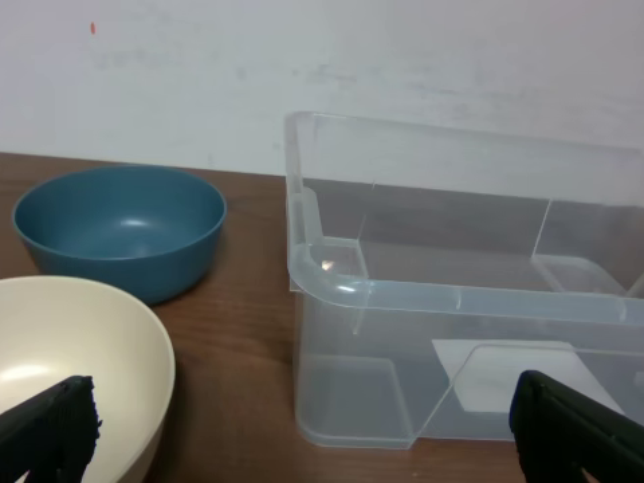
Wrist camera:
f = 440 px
From the viewpoint of this photo, the white wall seen at (x=400, y=55) is 52.5 cm away.
When the spot at (x=161, y=101) and the spot at (x=306, y=314) are compared by camera distance, the farther is the spot at (x=161, y=101).
The spot at (x=236, y=141) sits 56.2 cm from the camera.
Judging by eye, the spot at (x=199, y=299) is 35.9 cm from the camera.
In the real scene, the white wall seen at (x=400, y=55) and the spot at (x=435, y=90) are separated by 6.3 cm, point to point.
The camera's distance to the spot at (x=435, y=90) comes out to 54.9 cm.
In camera coordinates, the spot at (x=566, y=20) has a depth of 51.8 cm.
